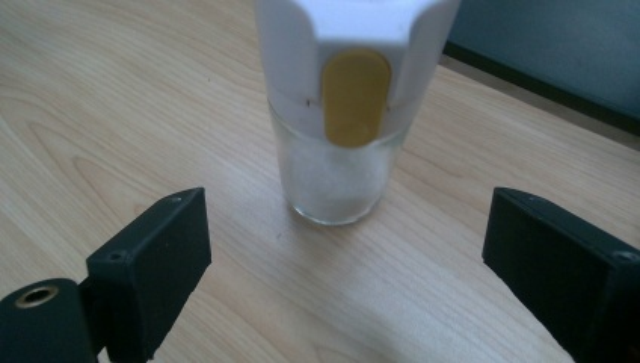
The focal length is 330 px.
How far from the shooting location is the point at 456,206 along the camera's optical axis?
19.1 centimetres

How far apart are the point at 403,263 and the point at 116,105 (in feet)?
0.72

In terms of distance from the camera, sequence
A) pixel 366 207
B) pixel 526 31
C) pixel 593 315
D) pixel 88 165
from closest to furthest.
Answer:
pixel 593 315 → pixel 366 207 → pixel 88 165 → pixel 526 31

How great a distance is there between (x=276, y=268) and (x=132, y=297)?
0.11 m

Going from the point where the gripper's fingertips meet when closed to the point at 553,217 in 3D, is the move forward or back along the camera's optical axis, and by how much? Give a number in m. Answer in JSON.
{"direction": "back", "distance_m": 0.036}

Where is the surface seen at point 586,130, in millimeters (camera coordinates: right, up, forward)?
(181, 34, 221)

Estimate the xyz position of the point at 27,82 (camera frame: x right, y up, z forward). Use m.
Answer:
(-0.215, 0.073, 0.241)

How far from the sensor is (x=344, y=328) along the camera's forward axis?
15.8 cm

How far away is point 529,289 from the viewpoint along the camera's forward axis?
8.1 centimetres

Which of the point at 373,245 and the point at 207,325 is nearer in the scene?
the point at 207,325

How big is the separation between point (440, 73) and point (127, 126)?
0.743 ft

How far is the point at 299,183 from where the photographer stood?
0.16 meters

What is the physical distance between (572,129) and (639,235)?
0.249ft

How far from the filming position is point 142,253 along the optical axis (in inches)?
2.53

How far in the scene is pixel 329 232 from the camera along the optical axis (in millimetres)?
183

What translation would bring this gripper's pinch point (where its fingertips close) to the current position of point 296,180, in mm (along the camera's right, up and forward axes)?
(-20, 7, 44)

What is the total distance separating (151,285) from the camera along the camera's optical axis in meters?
0.07

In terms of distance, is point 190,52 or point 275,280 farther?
point 190,52

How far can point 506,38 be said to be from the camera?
0.25 metres

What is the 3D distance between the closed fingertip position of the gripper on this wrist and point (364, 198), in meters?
0.05

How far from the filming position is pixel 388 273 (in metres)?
0.17

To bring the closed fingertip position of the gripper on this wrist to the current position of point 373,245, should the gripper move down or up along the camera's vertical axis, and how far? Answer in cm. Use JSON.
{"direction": "down", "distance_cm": 2.9}

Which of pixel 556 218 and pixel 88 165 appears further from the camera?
pixel 88 165

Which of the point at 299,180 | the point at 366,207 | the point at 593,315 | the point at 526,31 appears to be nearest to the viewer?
the point at 593,315

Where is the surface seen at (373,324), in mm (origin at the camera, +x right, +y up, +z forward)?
(26, -70, 160)

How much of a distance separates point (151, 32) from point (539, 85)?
0.30 metres

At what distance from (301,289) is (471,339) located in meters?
0.09
